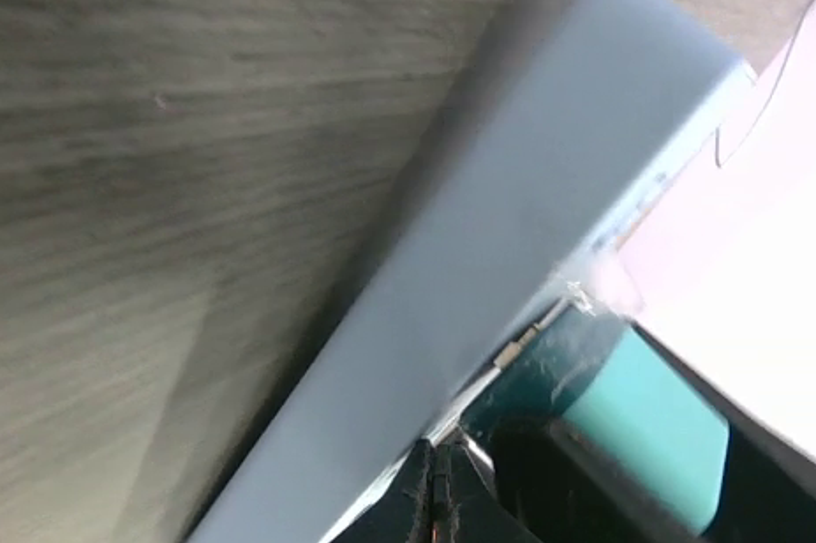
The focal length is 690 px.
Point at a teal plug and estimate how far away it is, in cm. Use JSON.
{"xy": [651, 429], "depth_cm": 12.6}
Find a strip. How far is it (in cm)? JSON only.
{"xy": [483, 279], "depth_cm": 12.1}
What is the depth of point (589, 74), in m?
0.106
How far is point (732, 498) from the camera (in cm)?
16.1
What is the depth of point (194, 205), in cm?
8.3
